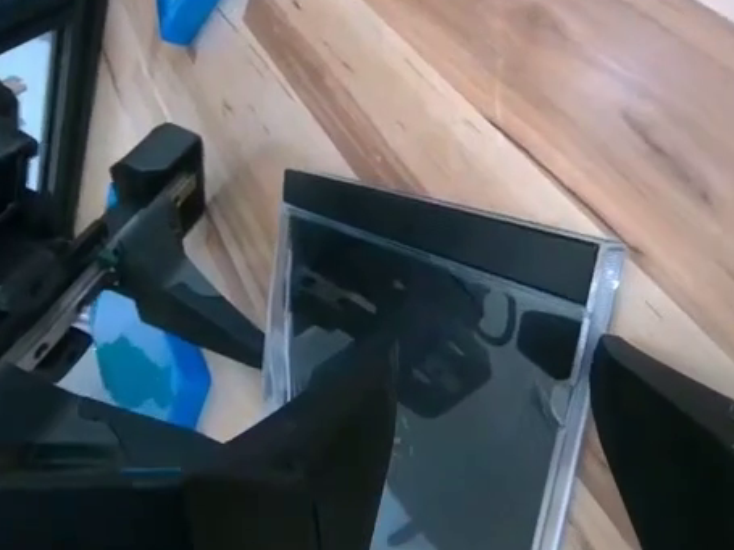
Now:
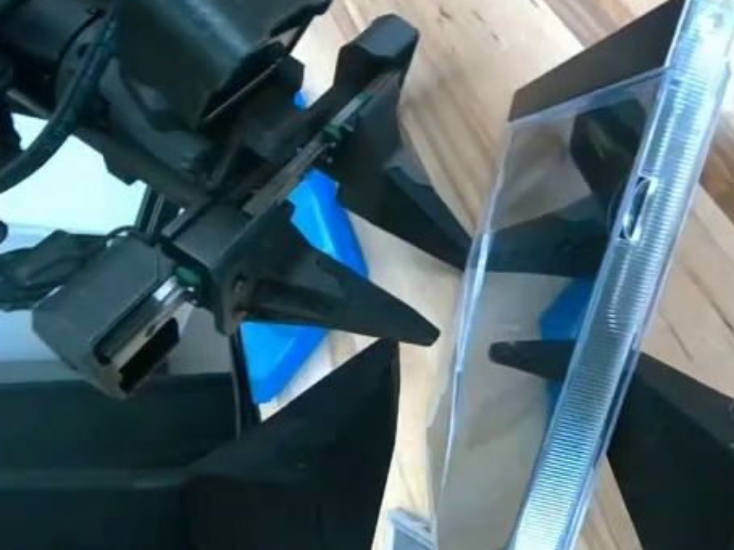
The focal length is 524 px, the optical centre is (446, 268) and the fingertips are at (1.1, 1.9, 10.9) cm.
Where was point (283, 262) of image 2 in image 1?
[35, 421]
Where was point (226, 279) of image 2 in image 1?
out of view
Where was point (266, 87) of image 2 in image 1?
[5, 231]
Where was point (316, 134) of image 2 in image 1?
[91, 262]
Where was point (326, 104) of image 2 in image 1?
[92, 232]
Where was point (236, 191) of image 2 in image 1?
out of view
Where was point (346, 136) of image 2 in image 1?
[119, 260]
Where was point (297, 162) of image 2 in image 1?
[72, 294]
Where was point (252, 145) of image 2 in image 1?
out of view
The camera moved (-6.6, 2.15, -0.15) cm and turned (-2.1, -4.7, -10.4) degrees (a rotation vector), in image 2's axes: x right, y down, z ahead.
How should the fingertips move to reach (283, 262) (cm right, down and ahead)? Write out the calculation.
In image 1: (35, 421)
Lens distortion: small
Without the rotation = (35, 421) rotated by (2.1, 4.7, 10.4) degrees = (85, 325)
Disparity in x = 85 - 283 = -198 px
Pixels from centre = 85 - 446 = -361 px
Depth = (focal length × move right - pixels from centre × move ahead) / disparity = (524 × (-6.6) - (-361) × (-0.15)) / (-198) = (-3458.4 - 54.15) / (-198) = -3512.55 / (-198) = 17.7 cm
Right of the camera = (x - centre x) × depth / focal length = (283 - 446) × 17.7 / 524 = -5.5 cm
Down from the camera = (y - centre y) × depth / focal length = (262 - 268) × 17.7 / 524 = -0.2 cm
Offset = (right, down, depth) - fingertips = (-5.5, -0.2, 17.7) - (1.1, 1.9, 10.9) = (-6.6, -2.1, 6.8) cm
Between the fingers? no
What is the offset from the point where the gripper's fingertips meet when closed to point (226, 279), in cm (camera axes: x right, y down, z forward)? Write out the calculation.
In image 1: out of view, so can't triangulate
Depth by eye ≈ 15.1 cm
Right of the camera = (x - centre x) × depth / focal length = (226 - 446) × 15.1 / 524 = -6.3 cm
Down from the camera = (y - centre y) × depth / focal length = (279 - 268) × 15.1 / 524 = 0.3 cm
Offset = (right, down, depth) - fingertips = (-6.3, 0.3, 15.1) - (1.1, 1.9, 10.9) = (-7.4, -1.6, 4.2) cm
Between the fingers? no
